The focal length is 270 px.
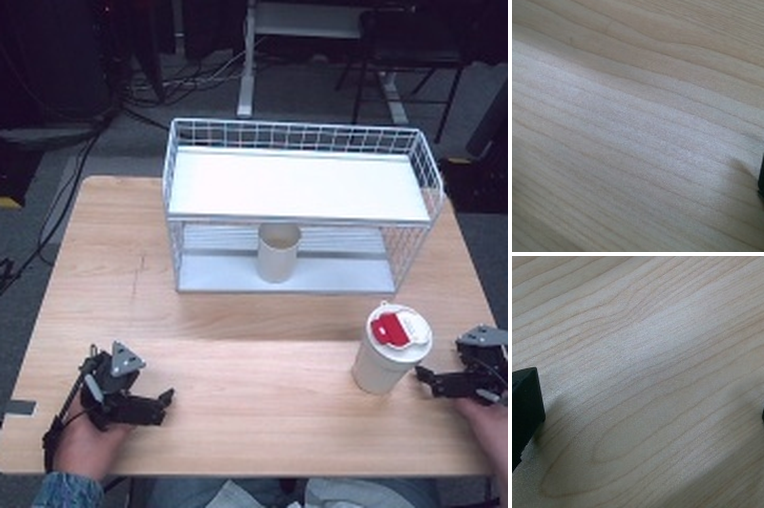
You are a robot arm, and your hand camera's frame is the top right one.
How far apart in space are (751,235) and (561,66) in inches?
3.89

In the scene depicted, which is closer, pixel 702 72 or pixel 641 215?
pixel 641 215

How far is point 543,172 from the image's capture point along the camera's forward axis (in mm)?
96

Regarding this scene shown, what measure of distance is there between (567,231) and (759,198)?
0.069m

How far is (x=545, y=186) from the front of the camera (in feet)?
0.308

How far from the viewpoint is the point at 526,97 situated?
0.108 m

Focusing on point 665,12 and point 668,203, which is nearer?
point 668,203

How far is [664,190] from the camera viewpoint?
3.88 inches

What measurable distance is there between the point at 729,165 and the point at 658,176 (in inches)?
1.08

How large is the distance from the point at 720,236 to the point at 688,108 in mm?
49

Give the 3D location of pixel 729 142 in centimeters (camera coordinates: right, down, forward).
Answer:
(3.5, 0.6, 10.9)

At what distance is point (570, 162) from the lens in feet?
0.324

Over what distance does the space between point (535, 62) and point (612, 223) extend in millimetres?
77

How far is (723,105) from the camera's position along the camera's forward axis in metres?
0.116

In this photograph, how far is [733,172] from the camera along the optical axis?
10.4 centimetres

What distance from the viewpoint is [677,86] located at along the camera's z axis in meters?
0.118

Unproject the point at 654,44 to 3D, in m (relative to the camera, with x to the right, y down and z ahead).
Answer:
(0.008, -0.039, 0.127)

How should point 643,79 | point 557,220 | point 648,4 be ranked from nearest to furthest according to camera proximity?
1. point 557,220
2. point 643,79
3. point 648,4

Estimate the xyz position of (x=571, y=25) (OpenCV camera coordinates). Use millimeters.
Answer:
(-33, -50, 128)

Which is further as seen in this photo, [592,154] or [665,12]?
[665,12]

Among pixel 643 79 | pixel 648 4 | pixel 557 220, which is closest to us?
pixel 557 220

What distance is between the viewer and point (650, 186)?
0.098 m

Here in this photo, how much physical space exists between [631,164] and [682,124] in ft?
0.090
